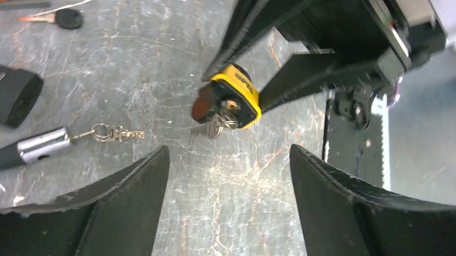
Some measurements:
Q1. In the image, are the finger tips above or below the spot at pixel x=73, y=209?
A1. Above

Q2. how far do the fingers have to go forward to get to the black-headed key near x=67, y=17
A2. About 0.197 meters

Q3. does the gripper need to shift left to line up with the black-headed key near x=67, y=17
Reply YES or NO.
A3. YES

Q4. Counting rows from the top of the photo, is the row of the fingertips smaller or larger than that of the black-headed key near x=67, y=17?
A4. Larger

